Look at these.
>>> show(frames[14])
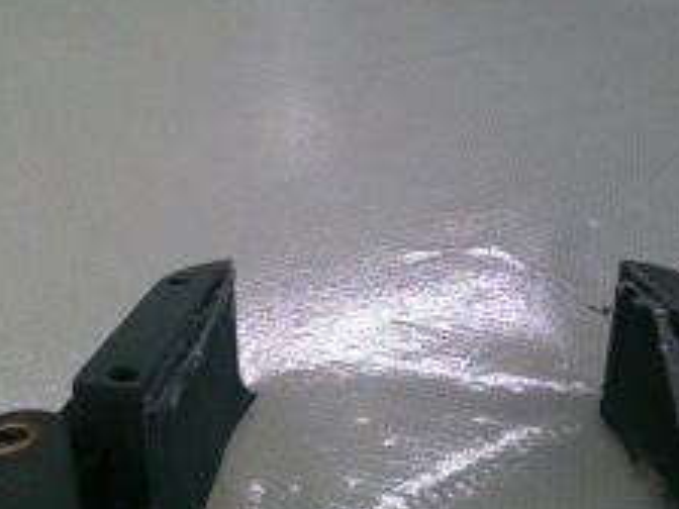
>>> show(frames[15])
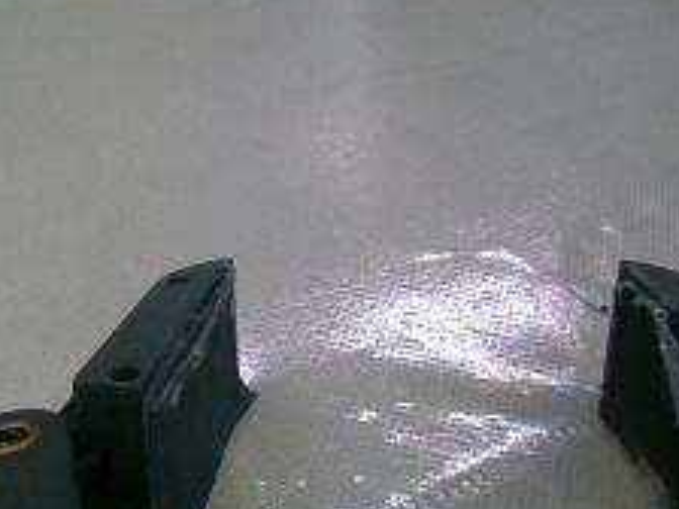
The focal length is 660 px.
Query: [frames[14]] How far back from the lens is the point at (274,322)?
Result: 15 centimetres
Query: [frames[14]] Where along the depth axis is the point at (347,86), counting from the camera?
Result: 22 centimetres
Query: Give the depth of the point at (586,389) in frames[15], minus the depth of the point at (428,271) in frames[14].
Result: -3 centimetres
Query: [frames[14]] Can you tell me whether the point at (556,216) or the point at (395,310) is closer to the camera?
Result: the point at (395,310)
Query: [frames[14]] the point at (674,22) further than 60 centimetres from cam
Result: no
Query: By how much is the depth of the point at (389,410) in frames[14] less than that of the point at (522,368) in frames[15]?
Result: 2 centimetres
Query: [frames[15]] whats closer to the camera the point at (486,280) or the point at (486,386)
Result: the point at (486,386)
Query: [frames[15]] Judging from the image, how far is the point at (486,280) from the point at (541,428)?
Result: 6 centimetres
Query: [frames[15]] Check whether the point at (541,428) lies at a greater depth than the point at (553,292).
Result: no
